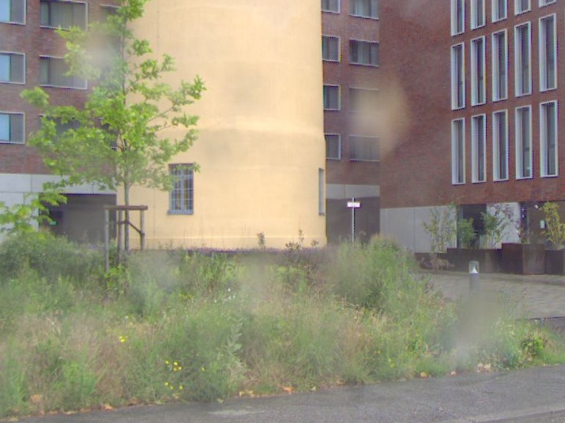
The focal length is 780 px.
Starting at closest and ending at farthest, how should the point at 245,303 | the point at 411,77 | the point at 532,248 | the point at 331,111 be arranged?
the point at 245,303 < the point at 532,248 < the point at 411,77 < the point at 331,111

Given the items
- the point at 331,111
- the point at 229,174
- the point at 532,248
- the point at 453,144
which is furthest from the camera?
the point at 331,111

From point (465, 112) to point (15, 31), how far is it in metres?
23.2

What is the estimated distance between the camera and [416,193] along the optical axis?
39.1m

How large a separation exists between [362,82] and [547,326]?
40.8 m

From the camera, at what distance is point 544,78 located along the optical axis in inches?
1275

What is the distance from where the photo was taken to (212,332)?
27.4 ft

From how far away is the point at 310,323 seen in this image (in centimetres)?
874

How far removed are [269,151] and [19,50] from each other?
17656 millimetres

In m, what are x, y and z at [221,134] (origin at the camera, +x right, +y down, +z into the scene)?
(-2.34, -2.82, 29.64)

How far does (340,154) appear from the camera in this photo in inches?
1966

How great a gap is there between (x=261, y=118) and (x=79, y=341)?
23.1 meters

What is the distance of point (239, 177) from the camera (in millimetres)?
29738

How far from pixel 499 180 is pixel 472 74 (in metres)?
5.12

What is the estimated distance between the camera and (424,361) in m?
9.02

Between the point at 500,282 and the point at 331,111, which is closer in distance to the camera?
the point at 500,282

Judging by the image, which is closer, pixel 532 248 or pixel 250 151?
pixel 532 248

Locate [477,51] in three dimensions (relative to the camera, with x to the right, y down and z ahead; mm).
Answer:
(9039, -7144, 36279)

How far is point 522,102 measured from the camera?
33.3 meters

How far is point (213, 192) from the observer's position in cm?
2960

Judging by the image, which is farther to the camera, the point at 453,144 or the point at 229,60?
the point at 453,144

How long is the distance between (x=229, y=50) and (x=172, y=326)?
22649 millimetres

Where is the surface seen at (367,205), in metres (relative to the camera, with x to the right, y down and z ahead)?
(4.71, -0.34, 43.33)
